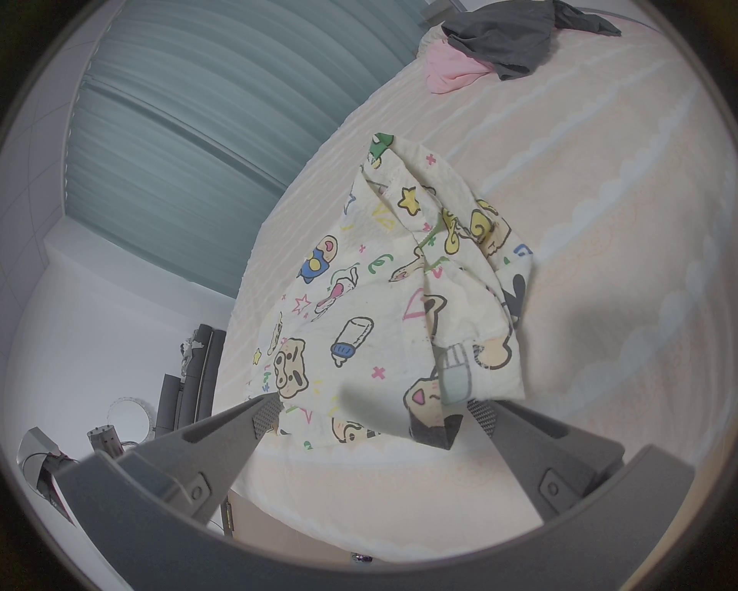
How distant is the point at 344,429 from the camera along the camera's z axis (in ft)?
0.41

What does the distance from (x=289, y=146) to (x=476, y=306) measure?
5.313 ft

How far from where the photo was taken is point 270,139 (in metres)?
1.08

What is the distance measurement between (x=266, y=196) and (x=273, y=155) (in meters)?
0.34

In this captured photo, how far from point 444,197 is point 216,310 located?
2.60 meters

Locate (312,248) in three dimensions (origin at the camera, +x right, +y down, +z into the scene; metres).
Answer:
(-0.101, -0.086, 0.346)

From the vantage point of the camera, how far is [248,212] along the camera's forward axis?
1451 millimetres

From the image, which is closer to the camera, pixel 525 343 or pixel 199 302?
pixel 525 343

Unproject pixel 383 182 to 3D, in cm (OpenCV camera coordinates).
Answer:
(1.1, -8.6, 13.8)

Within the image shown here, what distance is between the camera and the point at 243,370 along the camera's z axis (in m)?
0.40

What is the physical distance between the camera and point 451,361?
0.287 ft

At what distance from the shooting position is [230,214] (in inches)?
55.91

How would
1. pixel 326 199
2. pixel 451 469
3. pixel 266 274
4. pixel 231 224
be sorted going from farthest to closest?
pixel 231 224
pixel 266 274
pixel 326 199
pixel 451 469

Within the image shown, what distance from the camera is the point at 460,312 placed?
0.311 ft

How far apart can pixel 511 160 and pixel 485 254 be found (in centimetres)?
10.8

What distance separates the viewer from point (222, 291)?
2.06 meters

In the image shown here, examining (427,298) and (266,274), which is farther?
(266,274)

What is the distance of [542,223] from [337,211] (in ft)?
1.00

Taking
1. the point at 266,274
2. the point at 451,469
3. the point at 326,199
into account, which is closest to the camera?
the point at 451,469

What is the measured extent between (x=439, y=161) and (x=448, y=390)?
0.15 metres

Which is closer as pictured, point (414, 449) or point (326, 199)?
point (414, 449)

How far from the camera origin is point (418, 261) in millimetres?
142

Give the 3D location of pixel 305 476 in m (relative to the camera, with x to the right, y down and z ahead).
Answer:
(-0.062, 0.177, 0.150)
